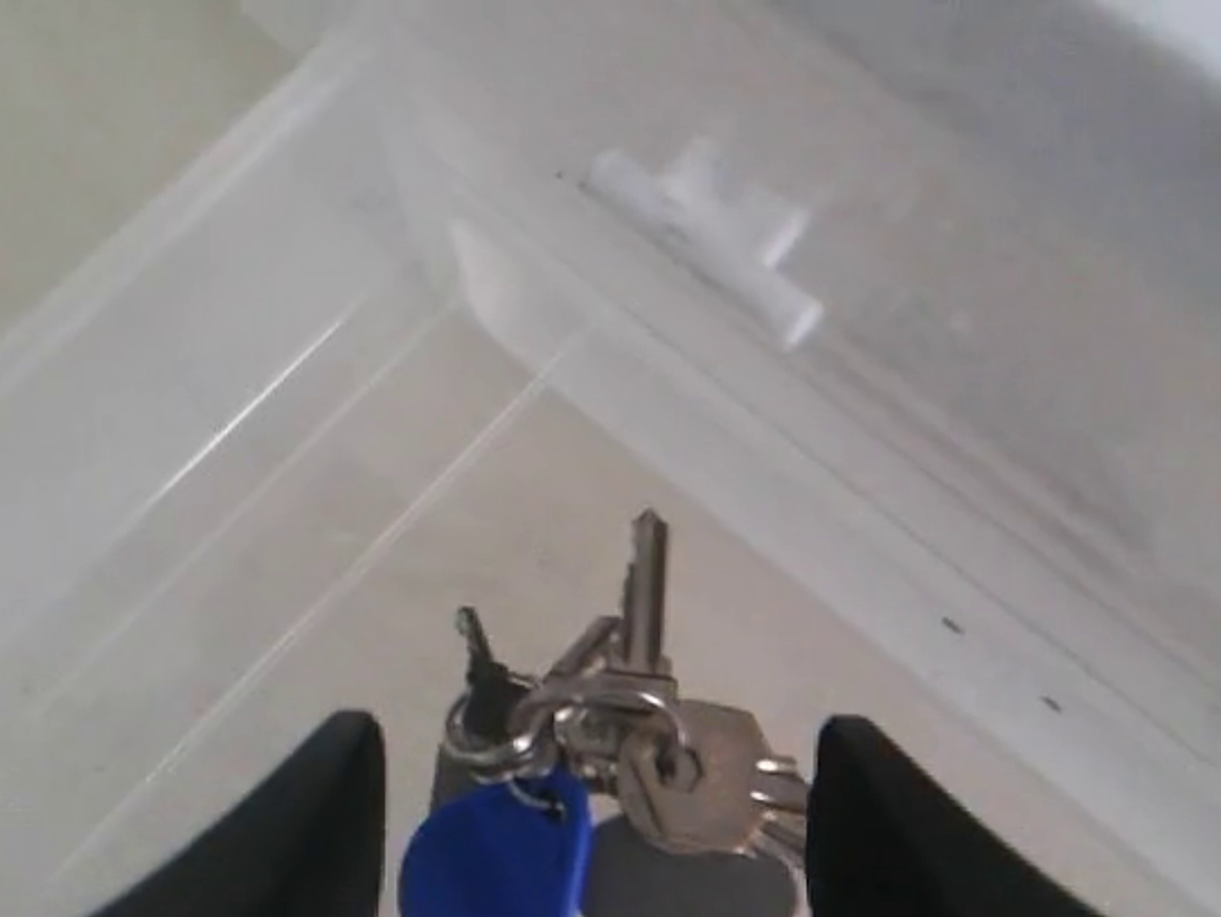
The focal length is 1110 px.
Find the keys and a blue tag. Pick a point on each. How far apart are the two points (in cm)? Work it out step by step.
Keys: at (631, 755), depth ≈ 18.7 cm
Blue tag: at (496, 882), depth ≈ 17.9 cm
Offset across the image ≈ 2.8 cm
Depth offset = 18.7 − 17.9 = 0.8 cm
Total distance = √(offset across the image² + depth offset²) = √(2.8² + 0.8²) = 2.9 cm
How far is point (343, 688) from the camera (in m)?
0.274
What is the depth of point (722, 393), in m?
0.297
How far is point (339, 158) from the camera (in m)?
0.310
